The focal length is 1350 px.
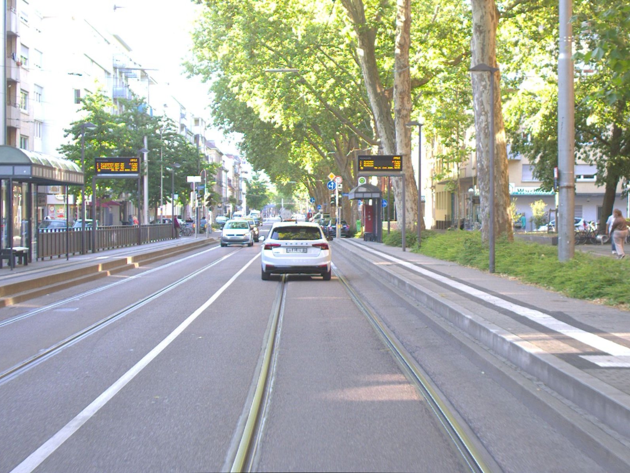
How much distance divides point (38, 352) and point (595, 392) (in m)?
7.67

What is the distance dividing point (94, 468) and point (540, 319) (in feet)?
27.5

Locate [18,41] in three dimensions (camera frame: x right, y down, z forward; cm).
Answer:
(-1669, -1087, 7562)

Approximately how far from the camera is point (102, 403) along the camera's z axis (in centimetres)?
1078

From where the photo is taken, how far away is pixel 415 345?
16.0 metres

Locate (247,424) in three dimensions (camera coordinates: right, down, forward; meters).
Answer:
(-0.50, 1.37, 9.89)

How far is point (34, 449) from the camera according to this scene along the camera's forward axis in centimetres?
864

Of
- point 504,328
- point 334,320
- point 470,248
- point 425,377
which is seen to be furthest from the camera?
point 470,248

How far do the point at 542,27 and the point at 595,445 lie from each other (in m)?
54.4

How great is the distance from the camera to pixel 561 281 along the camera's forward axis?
2335 cm

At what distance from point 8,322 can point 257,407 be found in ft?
31.3

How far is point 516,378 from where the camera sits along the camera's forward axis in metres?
11.5

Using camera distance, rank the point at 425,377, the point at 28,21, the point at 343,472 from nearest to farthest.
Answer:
1. the point at 343,472
2. the point at 425,377
3. the point at 28,21

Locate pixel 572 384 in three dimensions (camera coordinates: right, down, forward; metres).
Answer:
(1.93, 1.11, 10.18)

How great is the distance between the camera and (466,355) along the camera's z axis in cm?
1453

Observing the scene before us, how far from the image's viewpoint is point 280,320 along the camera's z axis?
19.8 meters

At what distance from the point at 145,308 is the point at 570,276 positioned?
7189mm

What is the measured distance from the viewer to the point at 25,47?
79042mm

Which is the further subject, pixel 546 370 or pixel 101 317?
pixel 101 317

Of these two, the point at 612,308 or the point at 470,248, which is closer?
the point at 612,308

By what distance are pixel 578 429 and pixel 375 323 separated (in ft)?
34.5

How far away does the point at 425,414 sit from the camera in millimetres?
10333
